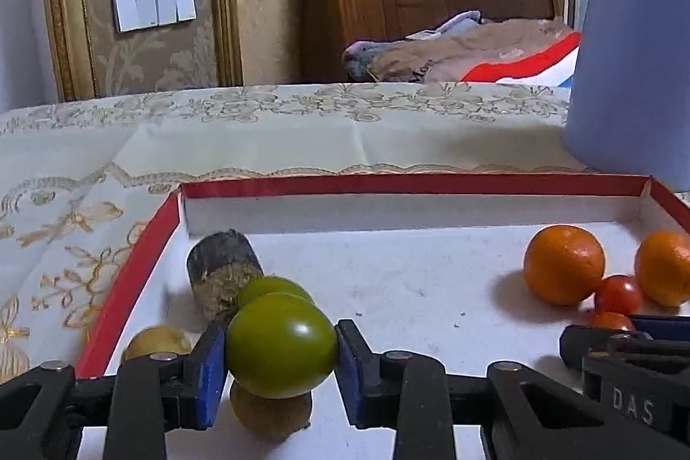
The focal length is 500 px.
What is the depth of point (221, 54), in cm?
104.0
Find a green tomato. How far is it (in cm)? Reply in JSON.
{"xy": [279, 340], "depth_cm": 13.4}
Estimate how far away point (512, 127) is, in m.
0.455
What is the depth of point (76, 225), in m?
0.308
